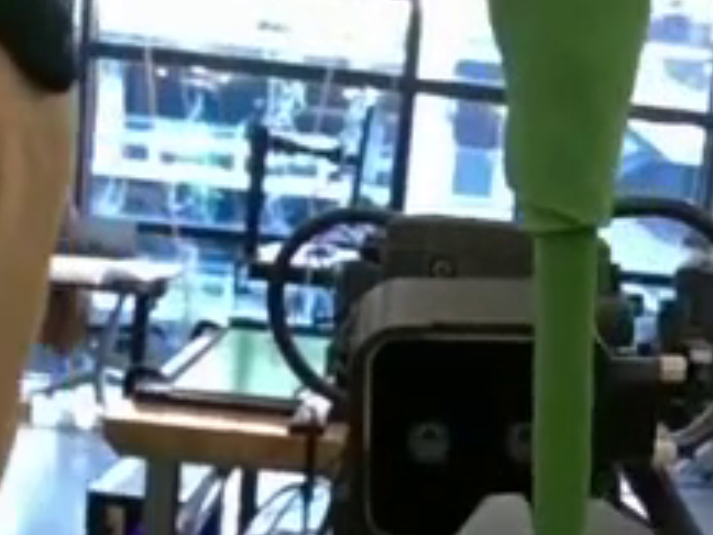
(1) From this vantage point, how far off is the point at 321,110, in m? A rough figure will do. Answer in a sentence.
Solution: Judging by eye, the point at 321,110 is 4.8 m from the camera.
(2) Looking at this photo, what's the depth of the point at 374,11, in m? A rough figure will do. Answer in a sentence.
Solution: Relative to the camera, the point at 374,11 sits at a depth of 4.8 m.
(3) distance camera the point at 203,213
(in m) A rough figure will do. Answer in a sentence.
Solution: Judging by eye, the point at 203,213 is 4.8 m from the camera.
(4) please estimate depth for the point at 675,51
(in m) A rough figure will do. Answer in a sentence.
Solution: Measured from the camera, the point at 675,51 is 4.9 m away.
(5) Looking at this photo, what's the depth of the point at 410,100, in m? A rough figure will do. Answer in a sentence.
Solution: The range from the camera to the point at 410,100 is 4.8 m.
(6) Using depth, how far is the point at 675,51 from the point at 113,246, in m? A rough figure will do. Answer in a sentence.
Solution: The actual distance between the point at 675,51 and the point at 113,246 is close to 2.7 m.
